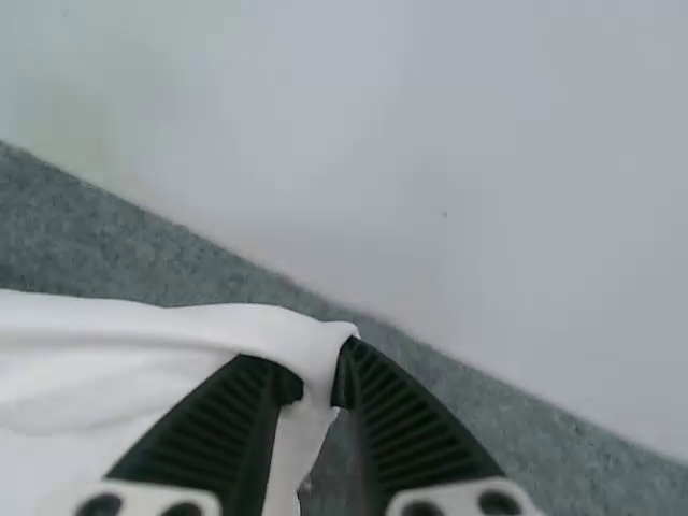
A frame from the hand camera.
Operator: Guess how far pixel 156,491 is from the lens. In mm, please. Leave out the unit.
Robot: 74
Operator: What's the z-distance of pixel 403,294 from the camera? In mm, please. Leave out the unit.
Robot: 391
Operator: Is it pixel 181,270 or pixel 636,187 that's farther from the camera?
Robot: pixel 181,270
Operator: what depth is pixel 601,69 at
In mm, please. Leave out the unit.
Robot: 247
Operator: I'd like to know which is nearer the camera: pixel 173,176 or pixel 425,51.
Robot: pixel 425,51
Operator: Next, the distance between pixel 601,69 and pixel 636,187. In mm, please. Leave out the unit.
Robot: 80
